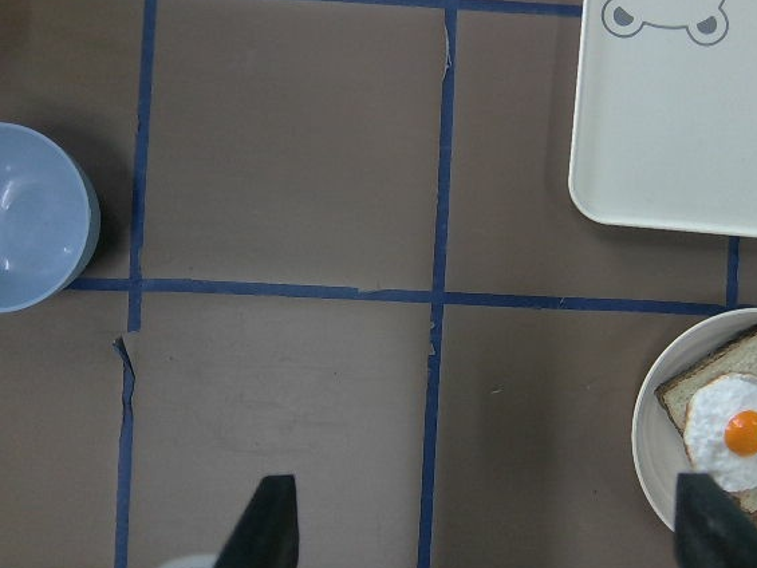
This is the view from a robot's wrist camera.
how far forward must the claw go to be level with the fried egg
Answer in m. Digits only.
0.305
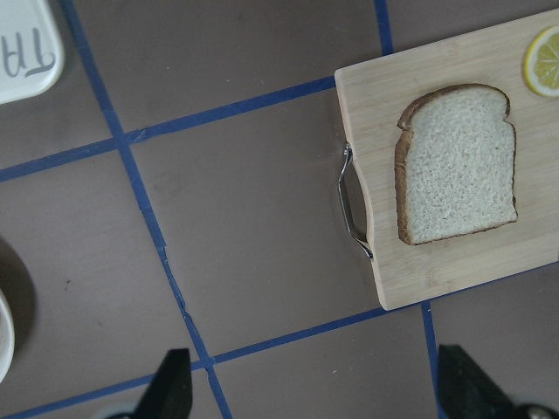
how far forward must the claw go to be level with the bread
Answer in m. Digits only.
0.197
